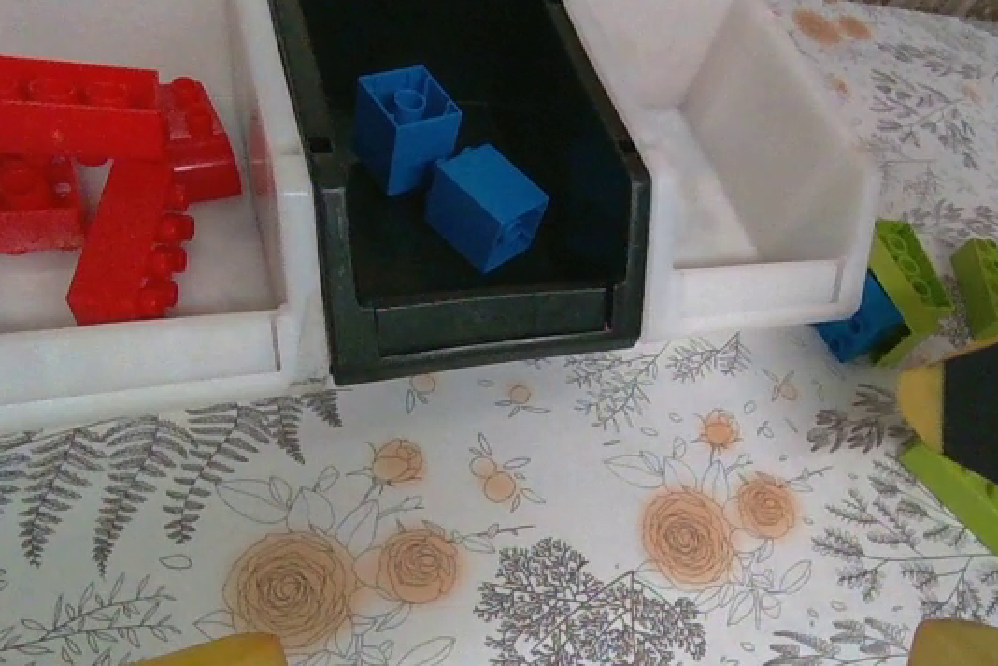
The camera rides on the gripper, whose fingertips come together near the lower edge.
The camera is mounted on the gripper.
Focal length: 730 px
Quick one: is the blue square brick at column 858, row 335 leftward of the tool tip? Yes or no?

no

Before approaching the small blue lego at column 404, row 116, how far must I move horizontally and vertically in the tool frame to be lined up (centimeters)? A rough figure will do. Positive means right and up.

[-8, 5]

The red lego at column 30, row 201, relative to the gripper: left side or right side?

left

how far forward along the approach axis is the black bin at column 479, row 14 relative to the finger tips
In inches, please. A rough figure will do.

12

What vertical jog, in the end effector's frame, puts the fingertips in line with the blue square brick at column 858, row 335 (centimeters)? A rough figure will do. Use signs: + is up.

-5

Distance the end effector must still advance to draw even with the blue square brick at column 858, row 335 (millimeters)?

260

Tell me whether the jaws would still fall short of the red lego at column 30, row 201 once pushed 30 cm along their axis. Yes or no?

no

